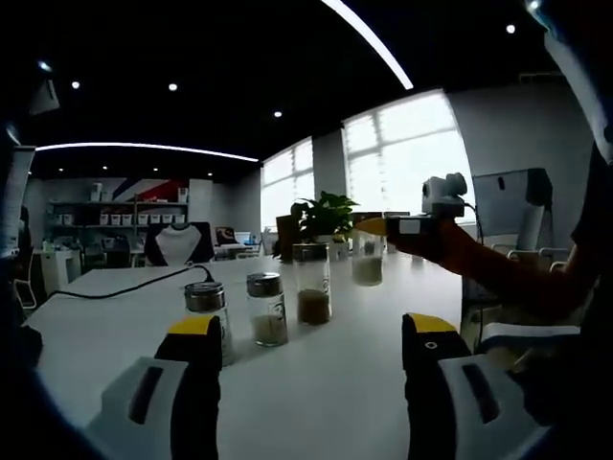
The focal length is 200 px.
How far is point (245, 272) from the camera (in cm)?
74.1
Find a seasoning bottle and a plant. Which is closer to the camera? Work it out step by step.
Seasoning bottle: at (264, 289), depth ≈ 21.5 cm
Plant: at (327, 216), depth ≈ 102.3 cm
Comparison: 21.5 < 102.3
Closer: seasoning bottle
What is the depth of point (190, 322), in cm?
8.7
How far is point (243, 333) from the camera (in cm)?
24.4
